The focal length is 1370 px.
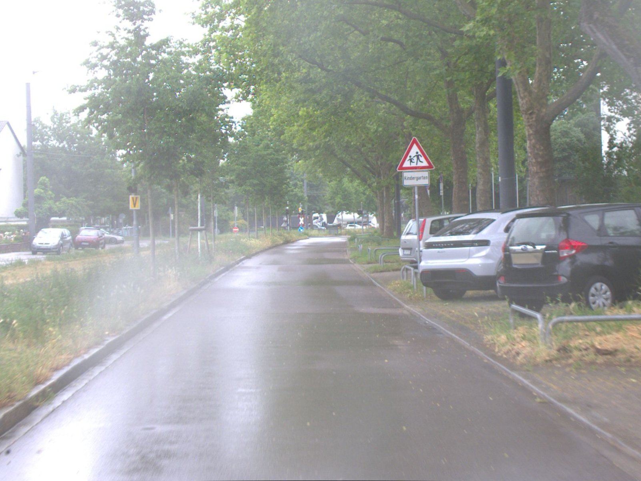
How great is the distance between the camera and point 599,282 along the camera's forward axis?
18859 mm

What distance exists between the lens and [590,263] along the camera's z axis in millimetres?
18689

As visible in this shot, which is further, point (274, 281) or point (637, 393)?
point (274, 281)

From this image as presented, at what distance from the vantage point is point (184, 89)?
31199 millimetres

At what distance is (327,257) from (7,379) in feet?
65.7

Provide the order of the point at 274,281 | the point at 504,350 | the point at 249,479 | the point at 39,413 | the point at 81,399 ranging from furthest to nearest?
1. the point at 274,281
2. the point at 504,350
3. the point at 81,399
4. the point at 39,413
5. the point at 249,479

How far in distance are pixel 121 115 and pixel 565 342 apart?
18.4 meters

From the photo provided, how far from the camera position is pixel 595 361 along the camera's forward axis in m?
13.7

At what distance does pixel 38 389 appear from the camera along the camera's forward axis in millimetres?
11342

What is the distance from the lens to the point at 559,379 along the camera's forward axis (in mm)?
12939

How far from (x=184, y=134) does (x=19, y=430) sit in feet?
72.6

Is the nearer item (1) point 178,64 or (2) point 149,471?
(2) point 149,471

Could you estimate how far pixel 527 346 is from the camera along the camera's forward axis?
15.5 metres

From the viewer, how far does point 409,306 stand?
2572 cm

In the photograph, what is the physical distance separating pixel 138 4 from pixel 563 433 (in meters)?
23.0

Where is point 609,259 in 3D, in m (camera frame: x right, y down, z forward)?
(3.93, 0.26, 18.66)

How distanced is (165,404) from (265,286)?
18.8m

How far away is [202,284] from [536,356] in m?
16.4

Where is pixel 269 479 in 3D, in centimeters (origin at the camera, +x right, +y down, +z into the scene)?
(-31, 144, 832)

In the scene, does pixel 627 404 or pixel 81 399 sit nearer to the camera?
pixel 627 404

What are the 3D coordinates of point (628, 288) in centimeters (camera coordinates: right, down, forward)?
(429, 67, 1916)

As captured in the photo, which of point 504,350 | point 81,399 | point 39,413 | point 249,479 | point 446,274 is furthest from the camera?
point 446,274

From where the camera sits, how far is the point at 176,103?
31328 mm
